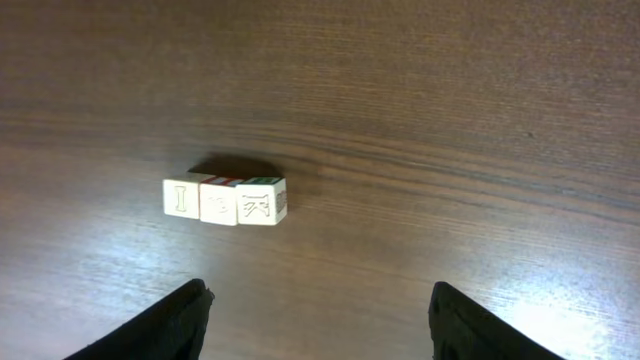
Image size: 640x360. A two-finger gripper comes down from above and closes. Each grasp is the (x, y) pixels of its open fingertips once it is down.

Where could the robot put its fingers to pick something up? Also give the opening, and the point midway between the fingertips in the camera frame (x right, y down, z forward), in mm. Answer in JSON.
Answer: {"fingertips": [[231, 164], [233, 227]], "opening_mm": 53, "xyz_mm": [-70, 14, 267]}

